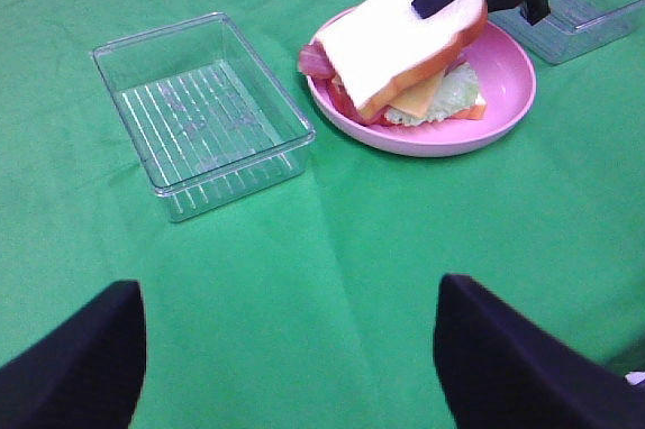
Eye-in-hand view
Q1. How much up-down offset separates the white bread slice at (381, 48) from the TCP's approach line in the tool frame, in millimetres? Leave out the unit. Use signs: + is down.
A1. -3

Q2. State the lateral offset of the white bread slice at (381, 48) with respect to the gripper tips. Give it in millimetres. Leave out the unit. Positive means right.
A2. 84

